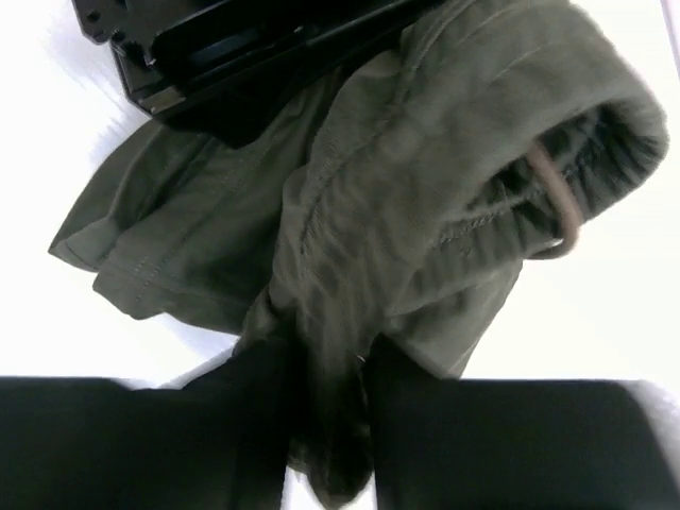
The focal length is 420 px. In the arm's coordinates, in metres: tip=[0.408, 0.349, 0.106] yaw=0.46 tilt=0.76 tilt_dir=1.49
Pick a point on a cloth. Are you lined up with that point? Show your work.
Cloth: pixel (388, 207)
Spot straight below the gripper: (267, 252)
Offset right in the image ≈ -0.001 m
Offset up in the image ≈ 0.039 m
Image right, in the arm's axes = (cos(yaw), sin(yaw)) = (cos(0.46), sin(0.46)) = (0.896, 0.444)
Image up, in the arm's axes = (-sin(yaw), cos(yaw)) = (-0.444, 0.896)
Move = offset right * image right + offset up * image up = -0.001 * (0.896, 0.444) + 0.039 * (-0.444, 0.896) = (-0.018, 0.035) m
Goal = tip + move = (0.408, 0.349) + (-0.018, 0.035) = (0.390, 0.384) m
Length of the move = sqrt((-0.018)^2 + 0.035^2) = 0.039 m
Lined up (within 0.02 m)? 0.039 >= 0.02, so no
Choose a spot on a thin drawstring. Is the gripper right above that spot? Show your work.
Thin drawstring: pixel (558, 191)
Spot straight below the gripper: (267, 252)
Offset right in the image ≈ 0.056 m
Offset up in the image ≈ 0.041 m
Image right, in the arm's axes = (cos(yaw), sin(yaw)) = (cos(0.46), sin(0.46)) = (0.896, 0.444)
Image up, in the arm's axes = (-sin(yaw), cos(yaw)) = (-0.444, 0.896)
Move = offset right * image right + offset up * image up = 0.056 * (0.896, 0.444) + 0.041 * (-0.444, 0.896) = (0.032, 0.062) m
Goal = tip + move = (0.408, 0.349) + (0.032, 0.062) = (0.440, 0.411) m
Length of the move = sqrt(0.032^2 + 0.062^2) = 0.070 m
Lined up (within 0.02 m)? 0.070 >= 0.02, so no
